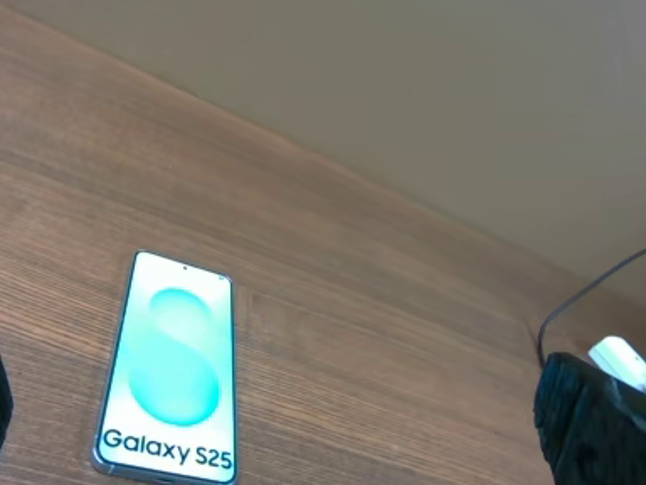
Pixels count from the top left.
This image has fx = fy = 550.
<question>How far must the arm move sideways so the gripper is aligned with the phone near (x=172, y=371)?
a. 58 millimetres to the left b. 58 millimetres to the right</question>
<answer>a. 58 millimetres to the left</answer>
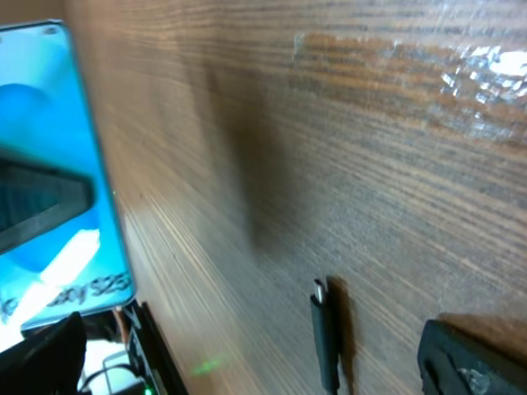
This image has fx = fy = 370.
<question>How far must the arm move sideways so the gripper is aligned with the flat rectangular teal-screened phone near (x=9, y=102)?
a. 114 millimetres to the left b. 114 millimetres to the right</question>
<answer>a. 114 millimetres to the left</answer>
